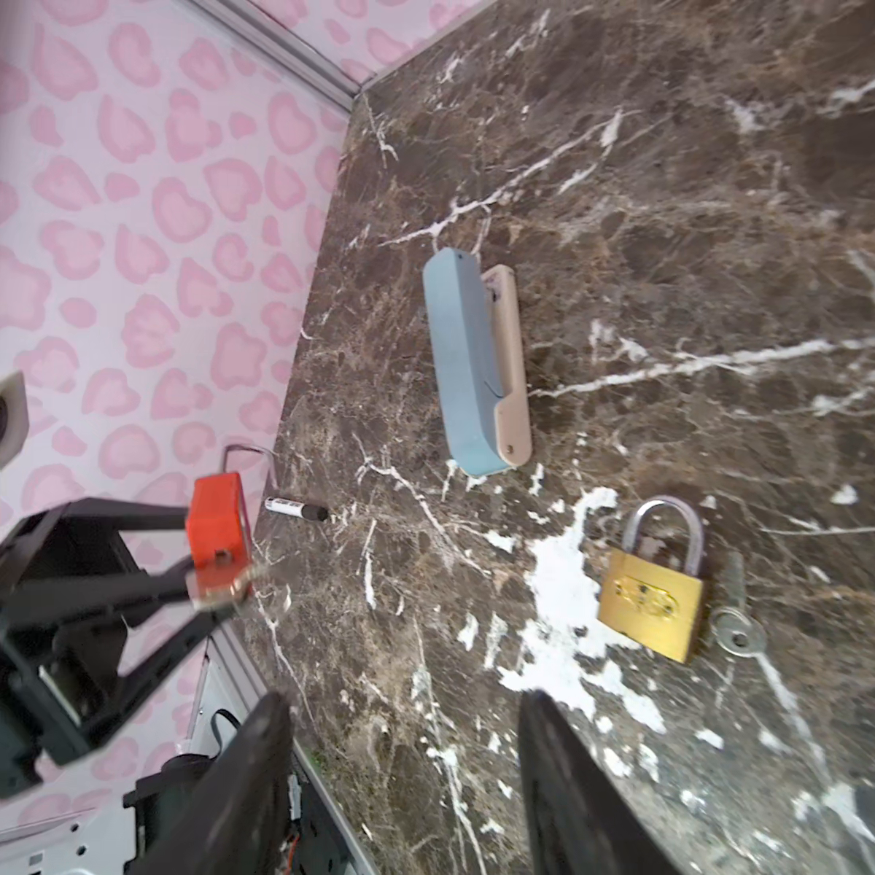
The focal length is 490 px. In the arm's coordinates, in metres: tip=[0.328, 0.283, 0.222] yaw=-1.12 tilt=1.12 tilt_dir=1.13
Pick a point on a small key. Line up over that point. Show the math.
Small key: at (733, 614)
Where the gripper would land: (769, 651)
Error right in the picture ≈ -0.010 m
Error up in the picture ≈ 0.015 m
Picture right, in the arm's axes = (cos(yaw), sin(yaw)) = (cos(-1.12), sin(-1.12)) = (0.436, -0.900)
Picture up, in the arm's axes = (-sin(yaw), cos(yaw)) = (0.900, 0.436)
Move = error right × picture right + error up × picture up = -0.010 × (0.436, -0.900) + 0.015 × (0.900, 0.436) = (0.009, 0.016) m
Goal = tip + move = (0.328, 0.283) + (0.009, 0.016) = (0.337, 0.299) m
Distance to move = √(0.009² + 0.016²) = 0.018 m
Lined up to begin with (within 0.02 m)? 0.018 < 0.02, so yes
